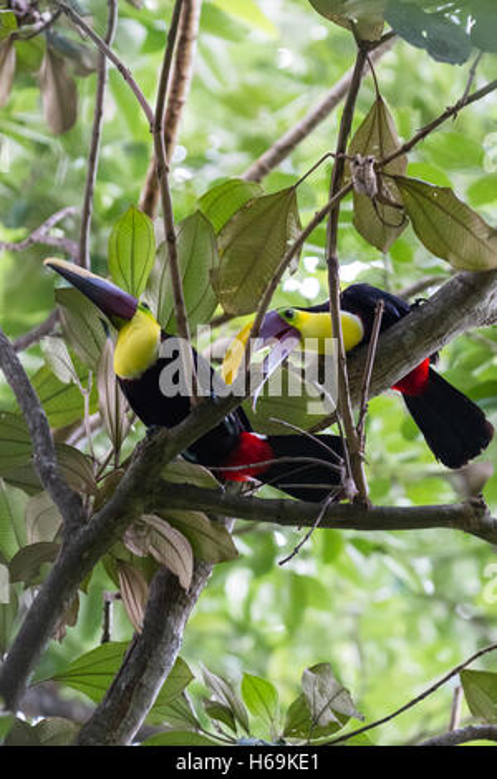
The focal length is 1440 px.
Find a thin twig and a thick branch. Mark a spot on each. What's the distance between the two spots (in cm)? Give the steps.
Thin twig: at (333, 279), depth: about 207.3 cm
Thick branch: at (146, 660), depth: about 234.9 cm
Difference in the image plane: about 66.7 cm
Depth difference = 234.9 - 207.3 = 27.6 cm
Straight-line distance = sqrt(difference in the image plane^2 + depth difference^2) = sqrt(66.7^2 + 27.6^2) = 72.2 cm
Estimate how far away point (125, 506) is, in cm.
211.4
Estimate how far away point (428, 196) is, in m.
2.14
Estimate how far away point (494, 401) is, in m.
3.04
